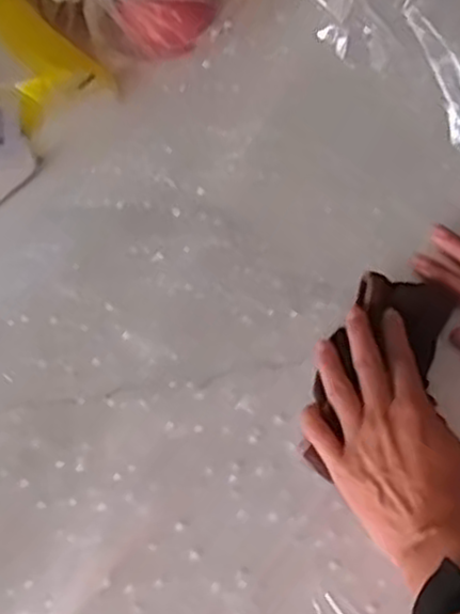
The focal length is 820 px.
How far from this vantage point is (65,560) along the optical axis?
0.553m

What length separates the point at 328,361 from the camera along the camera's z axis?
581 mm

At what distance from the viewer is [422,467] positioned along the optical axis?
507 mm

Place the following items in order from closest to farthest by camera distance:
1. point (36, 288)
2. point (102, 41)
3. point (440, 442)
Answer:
1. point (440, 442)
2. point (36, 288)
3. point (102, 41)

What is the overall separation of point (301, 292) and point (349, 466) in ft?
0.496

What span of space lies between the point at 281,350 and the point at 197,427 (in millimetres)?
85

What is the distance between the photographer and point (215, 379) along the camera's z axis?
603 mm

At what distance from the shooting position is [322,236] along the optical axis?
2.074 feet

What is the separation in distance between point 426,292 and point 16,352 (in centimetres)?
30.1

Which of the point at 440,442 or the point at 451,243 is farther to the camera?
the point at 451,243

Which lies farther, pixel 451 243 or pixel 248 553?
pixel 451 243

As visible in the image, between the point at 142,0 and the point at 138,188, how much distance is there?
18.9 centimetres

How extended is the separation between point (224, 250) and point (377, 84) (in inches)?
7.73

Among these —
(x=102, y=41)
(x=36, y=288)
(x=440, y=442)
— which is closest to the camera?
(x=440, y=442)

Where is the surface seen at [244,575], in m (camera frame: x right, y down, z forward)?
(0.010, 0.182, 0.545)

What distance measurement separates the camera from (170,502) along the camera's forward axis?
571 mm

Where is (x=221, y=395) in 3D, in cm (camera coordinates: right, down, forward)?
(-0.6, 6.5, 59.6)

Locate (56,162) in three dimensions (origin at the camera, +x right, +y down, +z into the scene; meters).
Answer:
(-0.136, -0.112, 0.677)

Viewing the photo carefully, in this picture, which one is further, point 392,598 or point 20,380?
point 20,380

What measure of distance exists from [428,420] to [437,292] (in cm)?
12.2

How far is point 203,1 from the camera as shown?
69.9 centimetres

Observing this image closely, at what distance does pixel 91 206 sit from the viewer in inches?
23.38

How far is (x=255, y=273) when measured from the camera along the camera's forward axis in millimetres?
625
